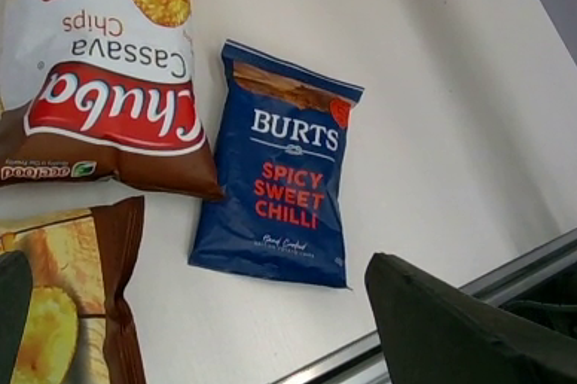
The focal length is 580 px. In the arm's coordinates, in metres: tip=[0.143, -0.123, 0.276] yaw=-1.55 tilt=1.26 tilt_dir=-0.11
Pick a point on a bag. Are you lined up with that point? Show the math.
Bag: pixel (272, 229)
Going straight down, the gripper lands at: (75, 344)
Offset right in the image ≈ 0.156 m
Offset up in the image ≈ 0.103 m
Image right, in the arm's axes = (cos(yaw), sin(yaw)) = (cos(-1.55), sin(-1.55)) = (0.021, -1.000)
Image up, in the arm's axes = (-sin(yaw), cos(yaw)) = (1.000, 0.021)
Move = offset right × image right + offset up × image up = 0.156 × (0.021, -1.000) + 0.103 × (1.000, 0.021) = (0.106, -0.154) m
New position = tip + move = (0.143, -0.123) + (0.106, -0.154) = (0.249, -0.277) m
Length of the move = √(0.106² + (-0.154)²) = 0.187 m
Lined up (within 0.02 m)? 0.187 ≥ 0.02, so no
